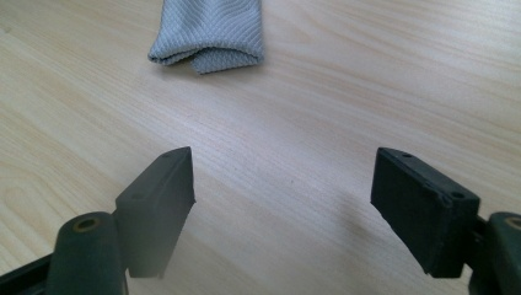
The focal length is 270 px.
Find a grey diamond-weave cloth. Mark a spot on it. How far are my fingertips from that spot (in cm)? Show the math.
Where the fingertips would meet: pixel (281, 162), depth ≈ 11.2 cm
Grey diamond-weave cloth: pixel (210, 30), depth ≈ 15.0 cm
Ahead = object depth − fingertip depth = 15.0 − 11.2 = 3.8 cm
Right of the fingertips ≈ -3.7 cm
Down from the fingertips ≈ -7.3 cm
Total distance = √(ahead² + right² + down²) = √(3.8² + (-3.7)² + (-7.3)²) = 9.0 cm
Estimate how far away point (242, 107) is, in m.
0.151
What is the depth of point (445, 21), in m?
0.166
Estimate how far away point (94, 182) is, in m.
0.138
